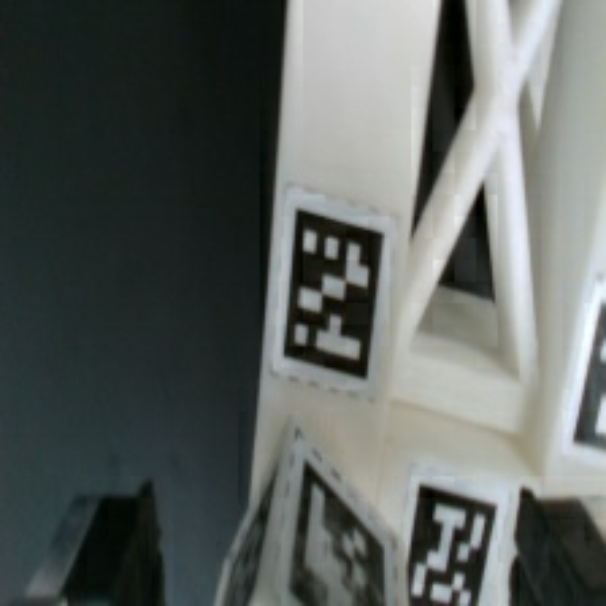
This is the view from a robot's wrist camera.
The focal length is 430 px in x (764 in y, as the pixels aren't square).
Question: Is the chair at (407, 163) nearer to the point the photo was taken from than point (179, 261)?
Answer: Yes

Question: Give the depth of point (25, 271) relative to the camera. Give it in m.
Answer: 0.199 m

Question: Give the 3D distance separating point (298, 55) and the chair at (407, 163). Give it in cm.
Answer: 2.8 cm

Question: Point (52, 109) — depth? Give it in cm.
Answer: 18.7 cm

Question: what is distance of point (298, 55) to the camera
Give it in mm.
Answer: 93 mm

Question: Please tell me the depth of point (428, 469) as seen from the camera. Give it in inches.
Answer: 4.3 in

